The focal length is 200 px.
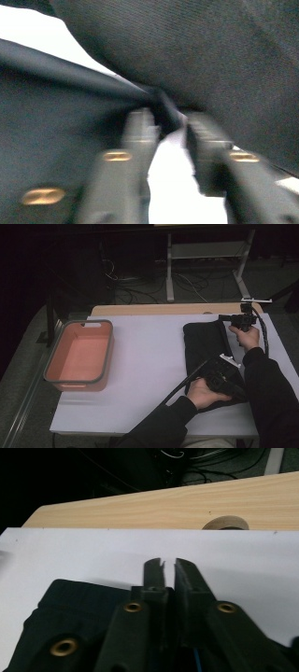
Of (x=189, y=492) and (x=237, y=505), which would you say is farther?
(x=189, y=492)

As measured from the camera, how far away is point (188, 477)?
1491mm

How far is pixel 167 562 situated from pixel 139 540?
54 millimetres

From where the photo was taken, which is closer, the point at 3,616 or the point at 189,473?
the point at 3,616

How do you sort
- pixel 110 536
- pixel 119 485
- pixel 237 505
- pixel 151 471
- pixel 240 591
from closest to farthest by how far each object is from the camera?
pixel 240 591
pixel 237 505
pixel 110 536
pixel 151 471
pixel 119 485

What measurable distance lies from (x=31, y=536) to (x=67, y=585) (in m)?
0.296

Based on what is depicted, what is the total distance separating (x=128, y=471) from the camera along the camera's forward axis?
1.347m

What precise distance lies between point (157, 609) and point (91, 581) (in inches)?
6.79

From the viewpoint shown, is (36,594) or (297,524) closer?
(297,524)

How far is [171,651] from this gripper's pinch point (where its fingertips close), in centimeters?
4.2

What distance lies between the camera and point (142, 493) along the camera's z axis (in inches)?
13.21

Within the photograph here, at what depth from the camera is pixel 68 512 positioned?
17.66 inches

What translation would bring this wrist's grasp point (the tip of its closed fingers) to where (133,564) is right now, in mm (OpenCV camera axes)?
(-24, -2, 105)

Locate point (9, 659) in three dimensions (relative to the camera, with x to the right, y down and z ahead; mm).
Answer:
(-159, 113, 227)

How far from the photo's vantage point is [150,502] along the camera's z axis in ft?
1.019

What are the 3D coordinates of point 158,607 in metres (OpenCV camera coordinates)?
(0.003, 0.018, 0.077)

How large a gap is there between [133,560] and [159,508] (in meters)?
0.107

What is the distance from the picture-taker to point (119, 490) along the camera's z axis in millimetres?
1460

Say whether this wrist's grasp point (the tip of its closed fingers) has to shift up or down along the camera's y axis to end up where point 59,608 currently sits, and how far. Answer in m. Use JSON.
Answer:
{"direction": "down", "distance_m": 0.035}

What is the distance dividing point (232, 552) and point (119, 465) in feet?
4.399

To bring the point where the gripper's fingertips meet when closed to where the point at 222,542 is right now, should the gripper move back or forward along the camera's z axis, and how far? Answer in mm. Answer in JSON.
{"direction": "forward", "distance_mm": 65}

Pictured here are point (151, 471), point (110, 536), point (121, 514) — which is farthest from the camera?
point (151, 471)

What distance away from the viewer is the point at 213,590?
0.516 feet

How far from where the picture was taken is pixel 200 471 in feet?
4.778

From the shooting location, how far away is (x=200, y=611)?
0.246 feet

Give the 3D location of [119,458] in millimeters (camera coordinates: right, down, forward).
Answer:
(-192, -643, 1280)
